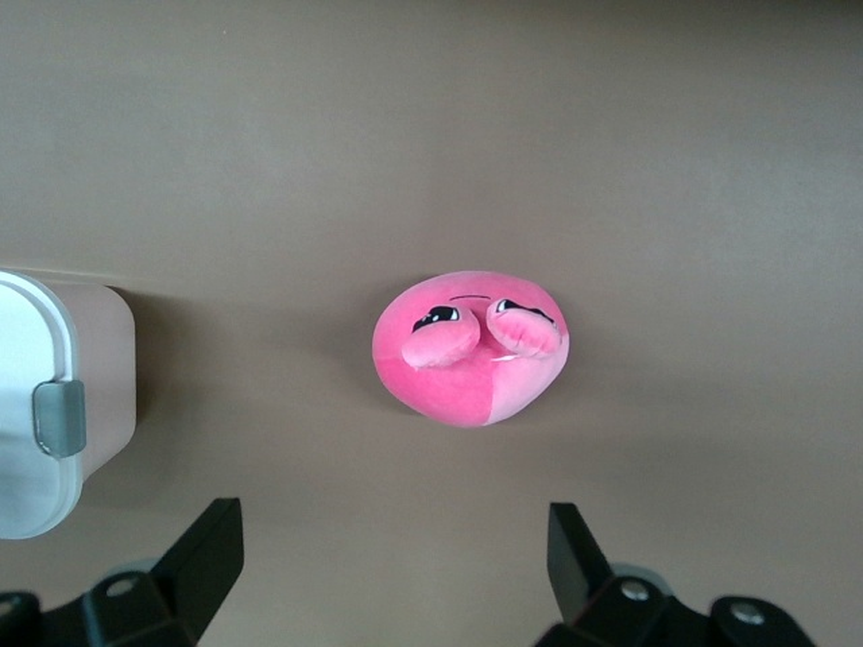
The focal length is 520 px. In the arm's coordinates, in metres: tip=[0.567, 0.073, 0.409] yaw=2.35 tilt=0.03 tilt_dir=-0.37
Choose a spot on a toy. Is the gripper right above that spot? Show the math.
Toy: at (471, 355)
Going straight down, the gripper lands at: (426, 369)
Error right in the image ≈ 0.035 m
Error up in the image ≈ 0.002 m
Image right, in the arm's axes = (cos(yaw), sin(yaw)) = (cos(2.35), sin(2.35)) = (-0.703, 0.711)
Image up, in the arm's axes = (-sin(yaw), cos(yaw)) = (-0.711, -0.703)
Move = error right × image right + error up × image up = 0.035 × (-0.703, 0.711) + 0.002 × (-0.711, -0.703) = (-0.026, 0.023) m
Target = tip + move = (0.567, 0.073) + (-0.026, 0.023) = (0.541, 0.096) m
Distance to move = √((-0.026)² + 0.023²) = 0.035 m
Lined up (within 0.02 m)? 0.035 ≥ 0.02, so no
